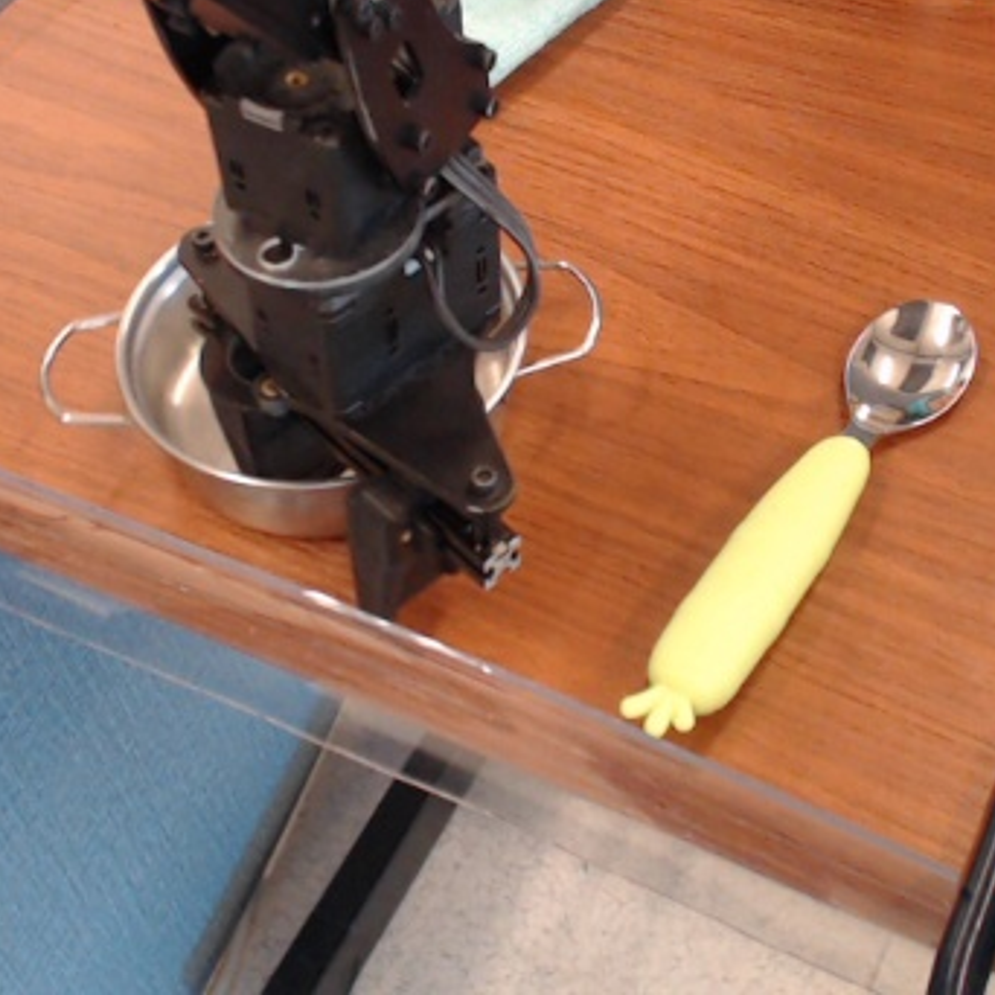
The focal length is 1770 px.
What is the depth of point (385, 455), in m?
0.355
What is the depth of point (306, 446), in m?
0.417
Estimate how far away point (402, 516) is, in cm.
36.3
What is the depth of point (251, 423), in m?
0.396
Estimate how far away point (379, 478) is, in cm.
37.3
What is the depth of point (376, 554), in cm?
37.3
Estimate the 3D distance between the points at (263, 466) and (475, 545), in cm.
7.2
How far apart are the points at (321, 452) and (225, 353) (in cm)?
4.5
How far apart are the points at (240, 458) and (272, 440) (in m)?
0.011
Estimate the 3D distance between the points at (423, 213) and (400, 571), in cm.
8.2
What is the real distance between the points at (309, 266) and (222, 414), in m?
0.087
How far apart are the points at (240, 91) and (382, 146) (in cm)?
2.7
